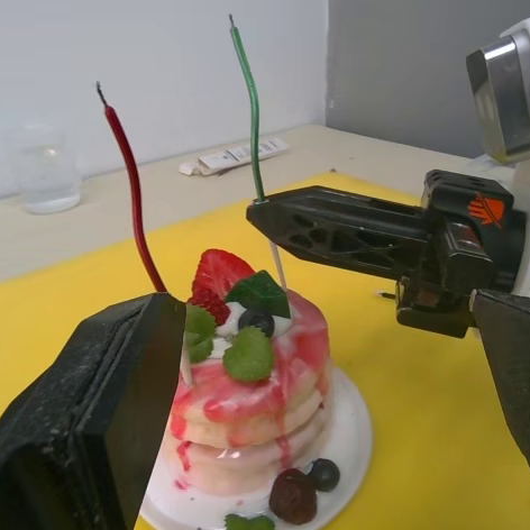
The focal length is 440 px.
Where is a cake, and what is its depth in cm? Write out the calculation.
Pixel: (249, 420)
Opposite edges: (235, 494), (273, 279)
Apparent size = sqrt((273 - 235)**2 + (494 - 279)**2) = 218 px
Real size ~ 9.0 cm
Depth = focal length * real size / apparent size = 440 * 9.0 / 218 = 18.2 cm
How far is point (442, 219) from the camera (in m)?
0.16
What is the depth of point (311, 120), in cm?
89.8
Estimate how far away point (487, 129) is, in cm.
15.3
